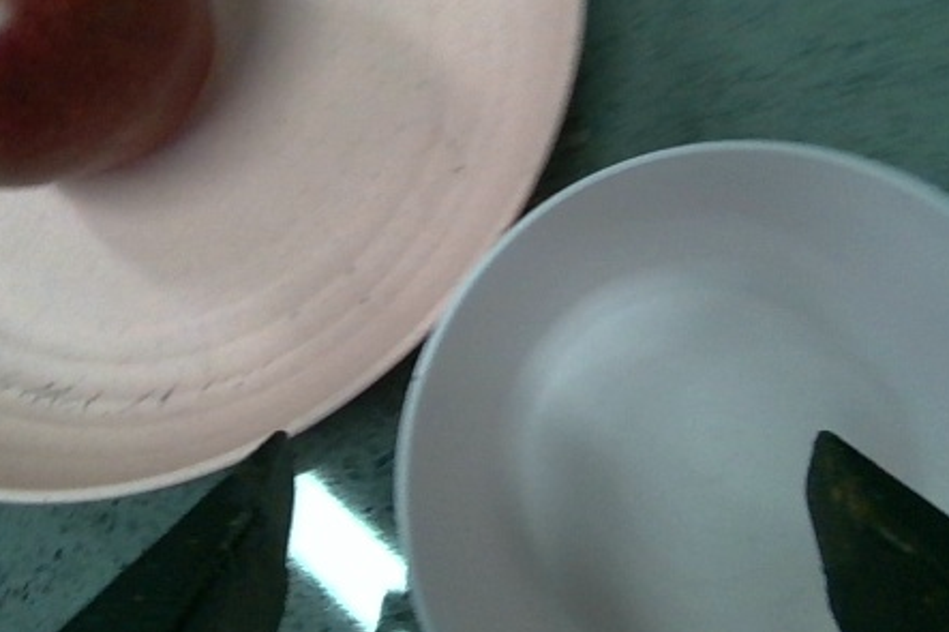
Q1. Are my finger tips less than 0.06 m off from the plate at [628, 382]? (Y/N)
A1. N

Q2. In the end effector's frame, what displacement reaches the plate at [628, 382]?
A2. 0.028 m to the right; 0.048 m down; 0.074 m forward

